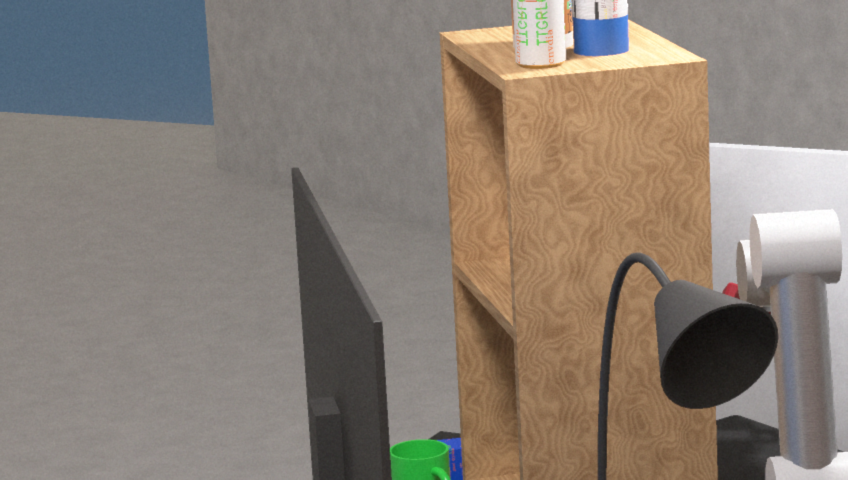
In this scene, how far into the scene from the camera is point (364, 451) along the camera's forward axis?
7.508 feet

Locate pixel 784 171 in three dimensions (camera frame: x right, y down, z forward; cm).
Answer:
(46.9, -8.9, 326.2)

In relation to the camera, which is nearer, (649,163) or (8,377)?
(649,163)

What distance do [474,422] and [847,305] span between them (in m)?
0.580

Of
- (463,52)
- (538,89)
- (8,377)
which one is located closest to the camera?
(538,89)

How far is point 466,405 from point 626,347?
34.4 centimetres

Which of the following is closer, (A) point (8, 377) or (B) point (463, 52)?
(B) point (463, 52)

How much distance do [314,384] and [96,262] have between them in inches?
167.86

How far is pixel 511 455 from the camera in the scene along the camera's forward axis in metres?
3.011

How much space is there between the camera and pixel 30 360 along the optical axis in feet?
19.763

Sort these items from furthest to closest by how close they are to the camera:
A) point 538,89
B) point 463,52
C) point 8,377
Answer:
point 8,377 → point 463,52 → point 538,89

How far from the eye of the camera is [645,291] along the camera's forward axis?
8.799ft

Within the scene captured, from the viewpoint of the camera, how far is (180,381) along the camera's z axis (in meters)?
5.801

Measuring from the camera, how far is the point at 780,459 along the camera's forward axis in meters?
2.617

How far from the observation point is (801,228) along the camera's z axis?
8.538ft

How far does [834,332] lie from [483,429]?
1.838 ft

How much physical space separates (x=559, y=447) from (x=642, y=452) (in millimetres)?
94

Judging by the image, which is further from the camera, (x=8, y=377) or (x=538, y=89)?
(x=8, y=377)

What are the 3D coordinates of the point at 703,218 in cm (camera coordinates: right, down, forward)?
(29.8, -2.3, 267.6)

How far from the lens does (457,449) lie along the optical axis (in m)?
3.034

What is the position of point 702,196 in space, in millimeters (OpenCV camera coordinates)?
(296, -46, 2670)

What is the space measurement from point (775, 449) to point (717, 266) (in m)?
0.337

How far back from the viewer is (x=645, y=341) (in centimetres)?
269.6
